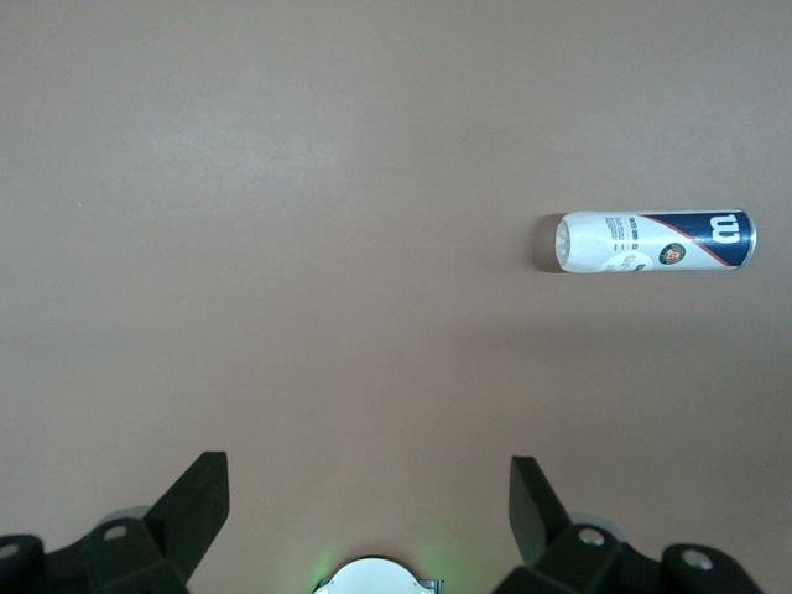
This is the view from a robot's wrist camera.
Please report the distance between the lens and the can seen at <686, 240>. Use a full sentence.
In camera coordinates, the can seen at <686, 240> has a depth of 55.2 cm.
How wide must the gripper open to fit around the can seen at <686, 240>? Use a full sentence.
In reality, the can seen at <686, 240> is 6.7 cm wide.
